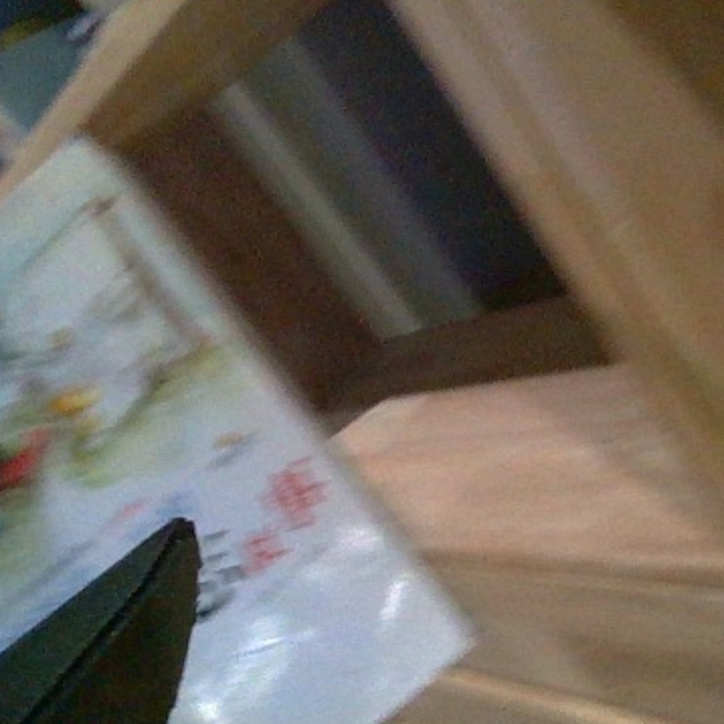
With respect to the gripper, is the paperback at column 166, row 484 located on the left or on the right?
left
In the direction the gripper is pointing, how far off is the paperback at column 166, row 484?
approximately 102 mm
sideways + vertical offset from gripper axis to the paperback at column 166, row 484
86 mm to the left and 70 mm down
